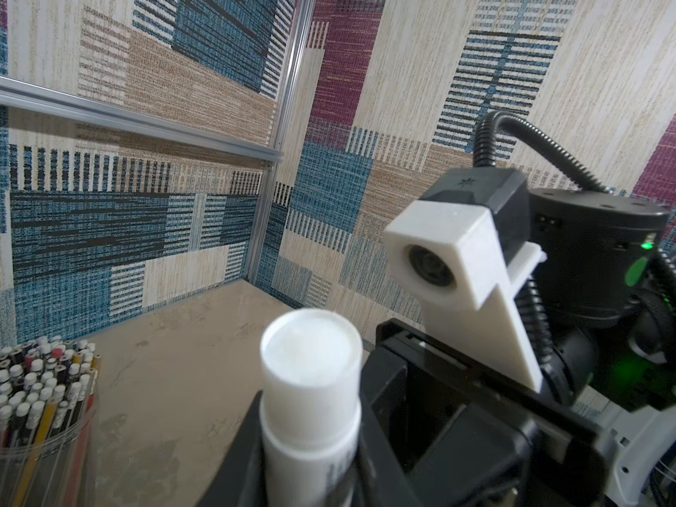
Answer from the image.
Q1. The spot at <56, 197> is how far from the camera, in centimeters? Leave out the unit.
A1. 40.6

Q2. Depth estimate for the spot at <293, 117>, please. Give it in centimeters. Leave out the unit.
A2. 79.7

Q3. Could you estimate how far the spot at <194, 224> is from the camera, in centimeters? Leave out the unit.
A3. 67.6

Q4. Find which of the spot at <457, 376> and the spot at <246, 463> lies farther from the camera.
A4. spot at <457, 376>

